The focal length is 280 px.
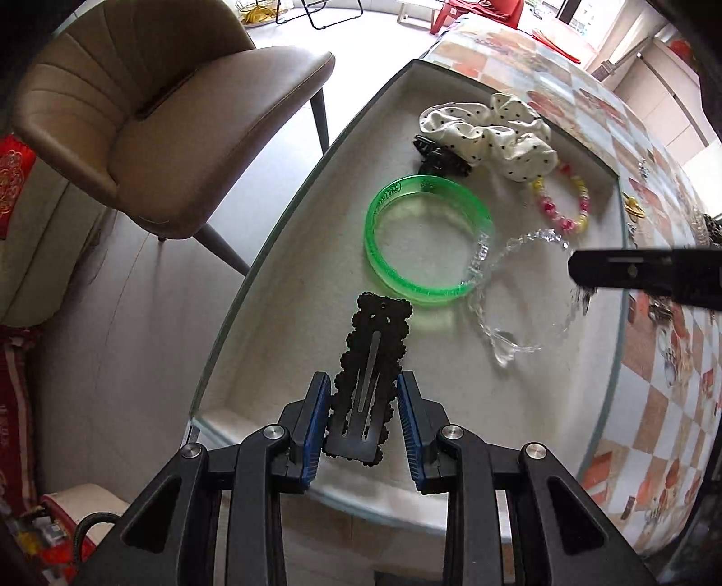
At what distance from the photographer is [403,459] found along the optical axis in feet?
0.447

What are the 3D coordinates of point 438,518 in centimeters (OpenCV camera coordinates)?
(3.9, 11.1, 11.2)

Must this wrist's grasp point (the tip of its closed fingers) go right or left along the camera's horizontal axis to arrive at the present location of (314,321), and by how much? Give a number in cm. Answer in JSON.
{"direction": "left", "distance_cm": 2.6}

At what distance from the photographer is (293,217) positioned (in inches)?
5.11

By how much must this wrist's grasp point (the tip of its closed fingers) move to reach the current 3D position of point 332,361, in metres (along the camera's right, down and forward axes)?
(-0.016, -0.006, 0.015)

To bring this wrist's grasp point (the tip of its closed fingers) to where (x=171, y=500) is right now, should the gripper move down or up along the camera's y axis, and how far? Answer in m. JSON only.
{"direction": "down", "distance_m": 0.017}

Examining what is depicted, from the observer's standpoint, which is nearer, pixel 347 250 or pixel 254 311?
pixel 254 311

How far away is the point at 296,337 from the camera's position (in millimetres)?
147

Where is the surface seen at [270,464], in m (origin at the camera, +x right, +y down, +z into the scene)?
(-0.026, 0.044, 0.066)

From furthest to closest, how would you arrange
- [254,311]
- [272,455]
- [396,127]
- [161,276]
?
[161,276], [396,127], [254,311], [272,455]

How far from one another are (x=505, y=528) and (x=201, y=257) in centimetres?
92.6

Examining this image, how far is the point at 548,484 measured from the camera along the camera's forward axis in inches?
2.01

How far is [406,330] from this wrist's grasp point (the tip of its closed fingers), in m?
0.031

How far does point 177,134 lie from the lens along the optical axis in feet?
1.075

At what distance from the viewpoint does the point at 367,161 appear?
0.552 ft

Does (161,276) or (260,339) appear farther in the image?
(161,276)

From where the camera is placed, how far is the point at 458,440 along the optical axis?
0.245ft

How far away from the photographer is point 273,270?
0.134 metres

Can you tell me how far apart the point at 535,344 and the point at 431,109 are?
18.2cm

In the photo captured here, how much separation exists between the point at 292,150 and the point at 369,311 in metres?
0.912

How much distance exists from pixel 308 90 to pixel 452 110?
0.378 metres

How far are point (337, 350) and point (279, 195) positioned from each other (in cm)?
79.0

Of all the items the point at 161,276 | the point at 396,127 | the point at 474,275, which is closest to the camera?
the point at 474,275

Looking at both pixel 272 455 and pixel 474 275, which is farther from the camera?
pixel 474 275

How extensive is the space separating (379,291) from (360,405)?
63 millimetres

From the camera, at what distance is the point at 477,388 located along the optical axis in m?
0.144

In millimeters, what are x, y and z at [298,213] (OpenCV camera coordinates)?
(-33, -48, 133)
